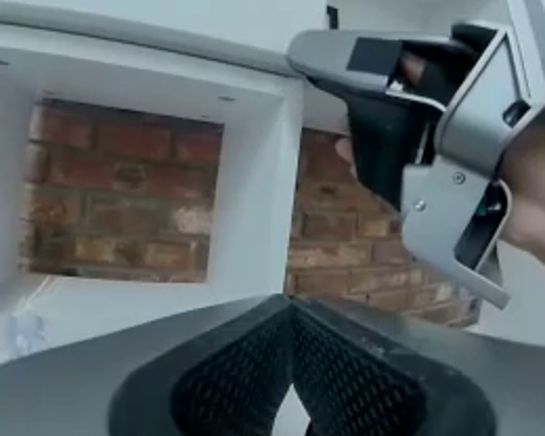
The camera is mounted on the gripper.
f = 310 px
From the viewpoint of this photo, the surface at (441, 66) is 0.13 metres away.
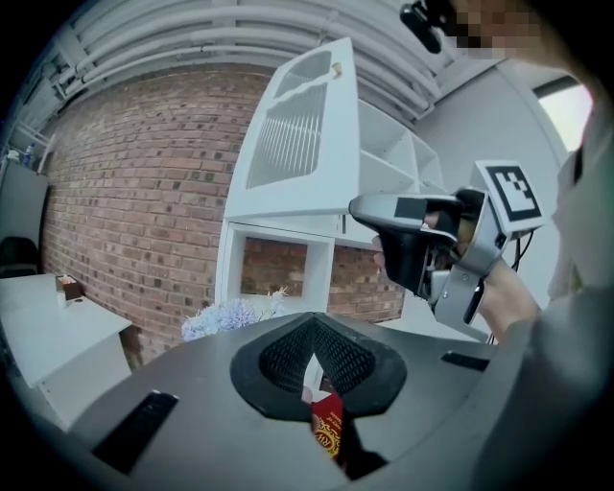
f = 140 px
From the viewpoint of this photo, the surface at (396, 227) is 0.12 metres away.
